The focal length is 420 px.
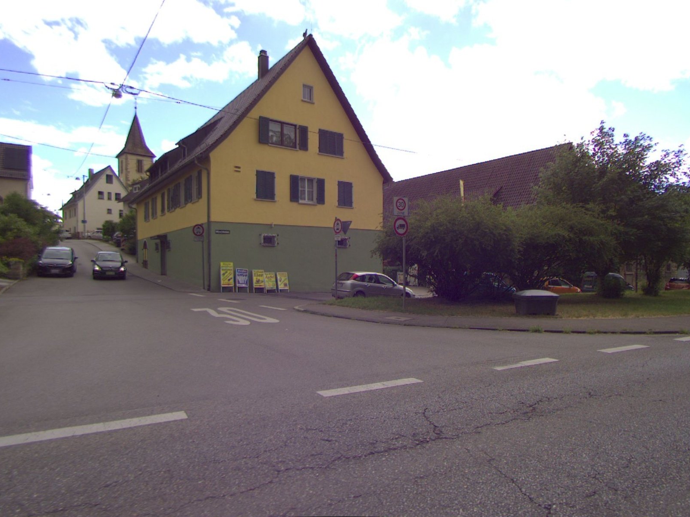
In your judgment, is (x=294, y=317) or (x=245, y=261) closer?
(x=294, y=317)

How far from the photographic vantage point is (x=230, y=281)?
2106cm

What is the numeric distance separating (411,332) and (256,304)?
6.96 meters

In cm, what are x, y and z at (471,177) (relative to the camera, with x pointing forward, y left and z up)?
(4042, -1195, 738)

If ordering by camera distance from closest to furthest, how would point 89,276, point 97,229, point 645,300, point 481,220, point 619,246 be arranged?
point 481,220 < point 645,300 < point 619,246 < point 89,276 < point 97,229

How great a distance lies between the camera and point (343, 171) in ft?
83.8

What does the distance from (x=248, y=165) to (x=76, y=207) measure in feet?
190

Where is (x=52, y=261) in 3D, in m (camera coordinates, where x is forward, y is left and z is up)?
(24.57, 17.09, -0.16)

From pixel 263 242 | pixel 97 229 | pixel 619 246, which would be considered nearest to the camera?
pixel 619 246

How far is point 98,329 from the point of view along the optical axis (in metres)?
8.94

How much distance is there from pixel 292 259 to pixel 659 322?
54.4 feet

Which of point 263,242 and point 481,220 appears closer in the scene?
point 481,220

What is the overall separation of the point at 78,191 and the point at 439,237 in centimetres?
7363

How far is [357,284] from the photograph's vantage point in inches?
740

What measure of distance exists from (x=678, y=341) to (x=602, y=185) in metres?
11.4

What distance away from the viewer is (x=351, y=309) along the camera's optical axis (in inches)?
525

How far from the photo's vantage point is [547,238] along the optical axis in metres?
15.1

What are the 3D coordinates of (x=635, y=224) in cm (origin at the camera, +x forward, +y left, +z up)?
(1788, -1211, 136)

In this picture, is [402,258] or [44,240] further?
[44,240]

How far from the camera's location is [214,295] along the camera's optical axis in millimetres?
17967

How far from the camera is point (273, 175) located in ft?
74.7

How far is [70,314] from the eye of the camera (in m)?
11.4

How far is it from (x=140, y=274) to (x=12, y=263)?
22.0 ft
